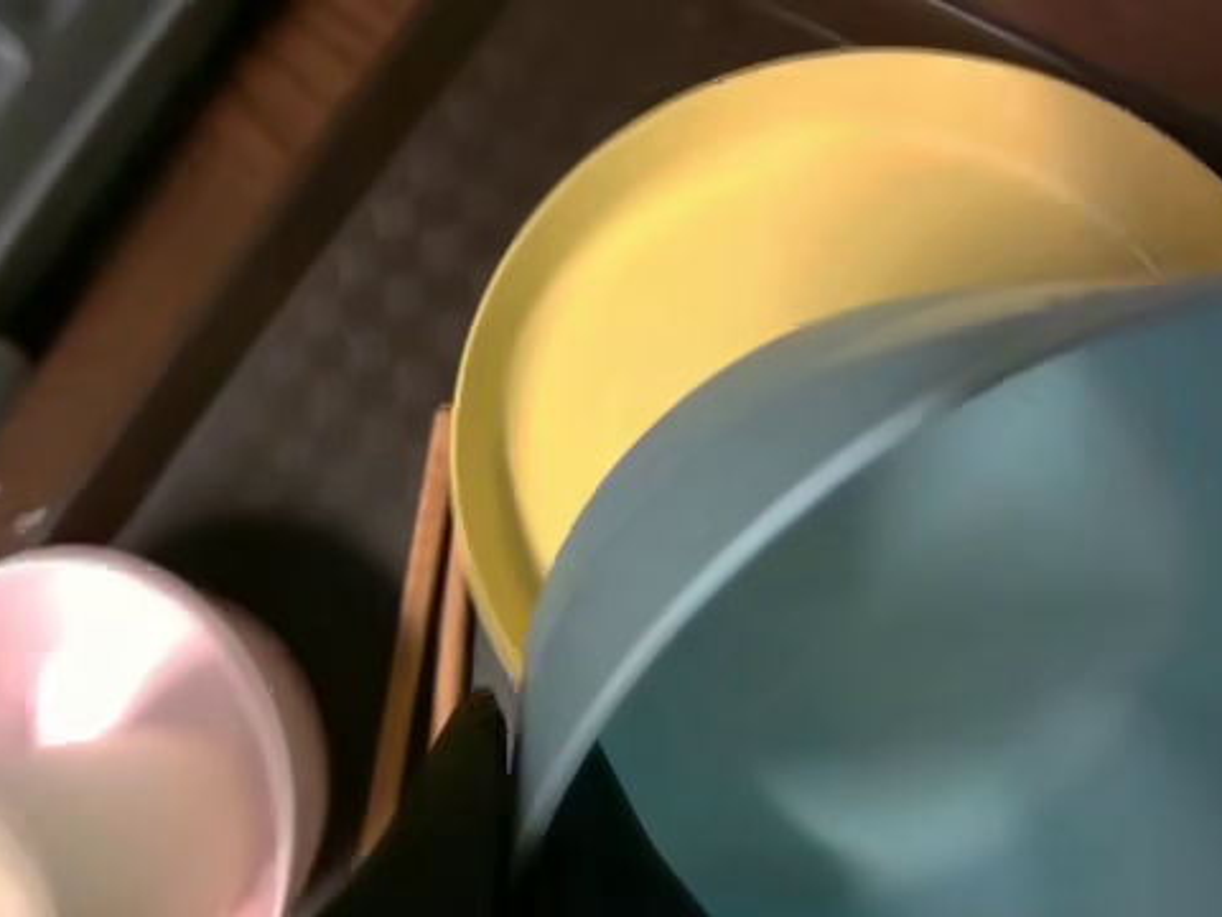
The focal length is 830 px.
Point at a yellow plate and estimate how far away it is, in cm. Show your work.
Pixel: (851, 179)
Endpoints: (454, 464), (1110, 104)
Apparent size = √((1110 − 454)² + (464 − 104)²) = 748 px
Real size ≈ 17.3 cm
Depth = focal length × real size / apparent size = 830 × 17.3 / 748 = 19.2 cm
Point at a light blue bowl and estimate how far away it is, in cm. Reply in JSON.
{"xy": [930, 638], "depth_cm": 13.5}
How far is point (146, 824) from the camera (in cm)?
17.2
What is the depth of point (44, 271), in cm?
24.8
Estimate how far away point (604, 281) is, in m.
0.218
